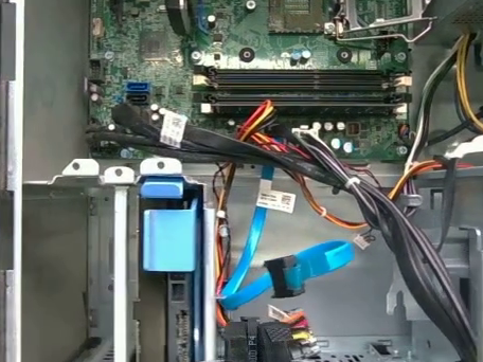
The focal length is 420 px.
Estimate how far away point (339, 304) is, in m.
0.333
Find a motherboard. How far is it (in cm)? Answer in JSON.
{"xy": [219, 17], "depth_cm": 32.0}
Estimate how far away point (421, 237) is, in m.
0.237
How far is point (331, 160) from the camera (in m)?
0.260
